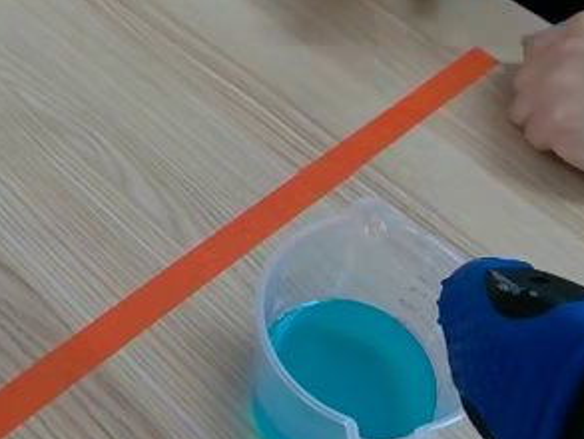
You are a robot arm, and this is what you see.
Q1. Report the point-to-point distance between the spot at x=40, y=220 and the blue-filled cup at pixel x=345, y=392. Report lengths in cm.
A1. About 17.9 cm

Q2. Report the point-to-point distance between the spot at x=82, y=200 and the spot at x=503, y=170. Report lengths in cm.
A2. About 24.2 cm

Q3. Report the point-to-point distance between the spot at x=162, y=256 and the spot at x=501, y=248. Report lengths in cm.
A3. About 18.2 cm

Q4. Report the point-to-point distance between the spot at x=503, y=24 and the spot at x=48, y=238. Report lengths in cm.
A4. About 34.2 cm

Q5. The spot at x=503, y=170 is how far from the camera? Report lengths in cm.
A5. About 47.2 cm

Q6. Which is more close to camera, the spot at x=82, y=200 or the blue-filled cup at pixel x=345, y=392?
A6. The blue-filled cup at pixel x=345, y=392

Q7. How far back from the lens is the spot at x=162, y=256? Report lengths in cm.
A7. About 39.6 cm

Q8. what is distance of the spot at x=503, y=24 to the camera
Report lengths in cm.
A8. About 55.5 cm

